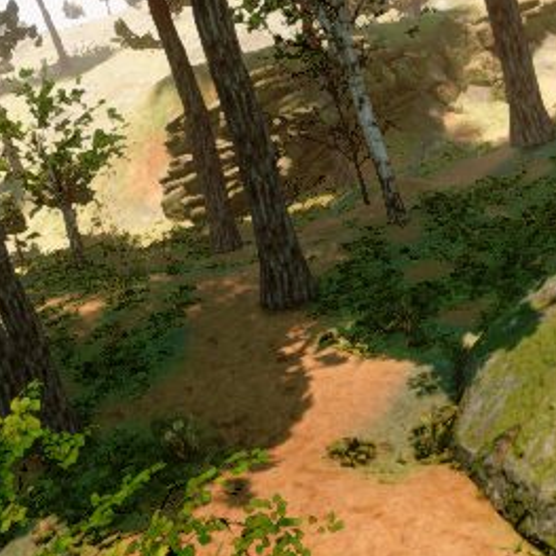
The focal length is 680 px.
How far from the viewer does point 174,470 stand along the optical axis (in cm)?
1329

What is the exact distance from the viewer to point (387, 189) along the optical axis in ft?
77.9

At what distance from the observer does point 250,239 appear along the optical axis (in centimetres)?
2976

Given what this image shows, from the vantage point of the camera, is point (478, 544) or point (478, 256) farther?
point (478, 256)

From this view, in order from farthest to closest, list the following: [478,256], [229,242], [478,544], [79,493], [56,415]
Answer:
1. [229,242]
2. [478,256]
3. [56,415]
4. [79,493]
5. [478,544]

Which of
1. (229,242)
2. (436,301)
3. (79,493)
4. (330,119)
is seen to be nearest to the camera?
(79,493)

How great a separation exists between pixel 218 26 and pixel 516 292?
10139mm

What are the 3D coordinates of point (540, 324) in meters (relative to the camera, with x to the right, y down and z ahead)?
(4.78, 0.85, 11.83)

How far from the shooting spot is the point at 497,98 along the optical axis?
38.8 m

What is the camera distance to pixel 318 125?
35.2 m

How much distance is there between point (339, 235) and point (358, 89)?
18.5 ft

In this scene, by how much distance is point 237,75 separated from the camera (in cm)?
1760

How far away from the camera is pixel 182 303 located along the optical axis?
21.5 metres

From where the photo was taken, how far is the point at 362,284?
19275 millimetres

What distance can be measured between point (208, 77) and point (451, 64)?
14837 millimetres

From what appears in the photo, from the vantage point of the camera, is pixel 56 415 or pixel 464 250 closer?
pixel 56 415

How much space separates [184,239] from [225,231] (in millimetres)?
3585

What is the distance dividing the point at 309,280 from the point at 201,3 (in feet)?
25.9

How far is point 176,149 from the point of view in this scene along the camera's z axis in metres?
38.6

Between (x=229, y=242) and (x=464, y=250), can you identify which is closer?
(x=464, y=250)

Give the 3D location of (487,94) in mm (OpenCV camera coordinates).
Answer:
(12819, -11342, 38987)

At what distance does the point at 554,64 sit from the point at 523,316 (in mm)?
32005

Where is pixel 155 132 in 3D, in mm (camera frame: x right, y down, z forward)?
(-6587, -8427, 39607)
